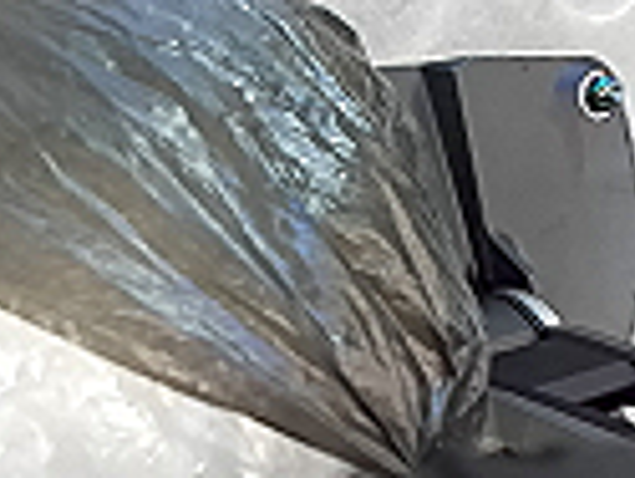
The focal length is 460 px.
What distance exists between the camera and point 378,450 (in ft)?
0.41

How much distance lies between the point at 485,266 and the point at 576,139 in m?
0.19

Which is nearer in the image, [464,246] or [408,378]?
[408,378]

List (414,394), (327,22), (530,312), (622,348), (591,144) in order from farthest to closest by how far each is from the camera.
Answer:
(591,144)
(530,312)
(622,348)
(327,22)
(414,394)

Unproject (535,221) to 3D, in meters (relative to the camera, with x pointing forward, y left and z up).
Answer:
(0.524, -0.243, 0.020)

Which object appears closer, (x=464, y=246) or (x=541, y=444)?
(x=541, y=444)

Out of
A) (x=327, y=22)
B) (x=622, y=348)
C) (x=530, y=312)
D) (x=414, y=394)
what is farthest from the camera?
(x=530, y=312)

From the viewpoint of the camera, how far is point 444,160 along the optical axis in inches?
20.31

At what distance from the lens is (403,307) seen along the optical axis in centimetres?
14.4

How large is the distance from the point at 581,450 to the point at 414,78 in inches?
17.85

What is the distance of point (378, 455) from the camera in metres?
0.12

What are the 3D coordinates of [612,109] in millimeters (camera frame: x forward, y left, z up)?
(561, -349, 154)

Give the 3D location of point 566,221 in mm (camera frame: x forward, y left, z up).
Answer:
(537, -283, 20)

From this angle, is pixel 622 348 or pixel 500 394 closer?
pixel 500 394

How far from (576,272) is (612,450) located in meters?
0.44

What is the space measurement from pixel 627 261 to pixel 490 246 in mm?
193

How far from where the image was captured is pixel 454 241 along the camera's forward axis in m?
0.51

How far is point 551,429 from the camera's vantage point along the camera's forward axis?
248 mm

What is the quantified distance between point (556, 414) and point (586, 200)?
0.39 metres

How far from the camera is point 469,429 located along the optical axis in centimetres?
14.7

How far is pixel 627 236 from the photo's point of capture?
0.56m

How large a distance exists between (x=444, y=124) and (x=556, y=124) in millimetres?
133

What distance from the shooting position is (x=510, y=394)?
0.21 meters
